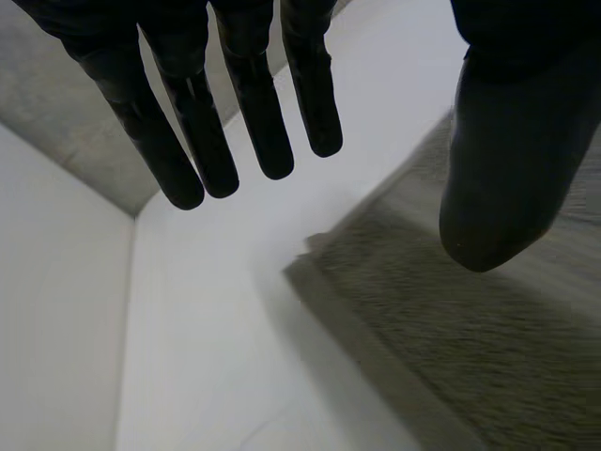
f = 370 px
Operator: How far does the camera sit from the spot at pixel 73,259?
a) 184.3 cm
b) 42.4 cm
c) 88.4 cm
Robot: b
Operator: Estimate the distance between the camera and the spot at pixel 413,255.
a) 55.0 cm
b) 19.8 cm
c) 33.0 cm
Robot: b
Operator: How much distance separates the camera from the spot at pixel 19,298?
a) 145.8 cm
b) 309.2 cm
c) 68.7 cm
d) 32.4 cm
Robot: d
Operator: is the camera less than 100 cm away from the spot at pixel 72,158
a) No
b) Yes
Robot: b
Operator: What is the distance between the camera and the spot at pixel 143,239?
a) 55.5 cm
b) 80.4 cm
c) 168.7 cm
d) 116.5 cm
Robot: a
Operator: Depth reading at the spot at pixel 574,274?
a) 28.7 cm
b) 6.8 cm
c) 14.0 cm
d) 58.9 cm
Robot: c
